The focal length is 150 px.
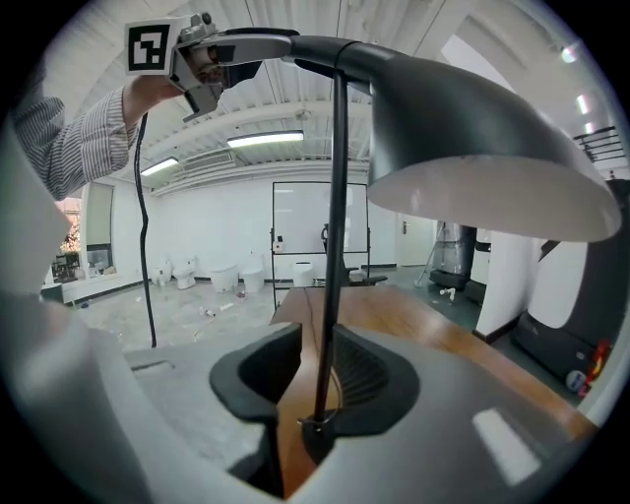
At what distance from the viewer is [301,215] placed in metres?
1.776

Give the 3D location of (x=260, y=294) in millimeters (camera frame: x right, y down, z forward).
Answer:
(-1029, 791, 2542)

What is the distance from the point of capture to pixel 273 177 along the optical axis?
307.9 centimetres

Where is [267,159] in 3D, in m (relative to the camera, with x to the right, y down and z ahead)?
(-1.150, -2.108, 3.023)

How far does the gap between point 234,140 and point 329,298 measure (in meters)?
2.617

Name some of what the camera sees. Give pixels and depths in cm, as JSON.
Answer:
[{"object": "thin stem", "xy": [335, 245], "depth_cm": 9.7}]

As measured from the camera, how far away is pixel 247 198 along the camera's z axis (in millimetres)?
3090

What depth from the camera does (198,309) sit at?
1.831 m

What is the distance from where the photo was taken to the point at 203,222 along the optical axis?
3068 mm

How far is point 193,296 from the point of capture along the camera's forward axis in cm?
225.5

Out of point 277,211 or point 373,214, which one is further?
point 373,214

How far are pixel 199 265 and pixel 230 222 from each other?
4.515ft

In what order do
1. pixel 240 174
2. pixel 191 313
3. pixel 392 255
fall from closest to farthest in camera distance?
pixel 191 313 < pixel 240 174 < pixel 392 255

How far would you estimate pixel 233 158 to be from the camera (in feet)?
8.121

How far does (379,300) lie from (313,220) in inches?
53.60

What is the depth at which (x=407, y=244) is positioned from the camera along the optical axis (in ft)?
10.942

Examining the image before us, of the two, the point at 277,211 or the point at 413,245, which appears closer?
the point at 277,211

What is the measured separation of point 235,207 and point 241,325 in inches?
102.97
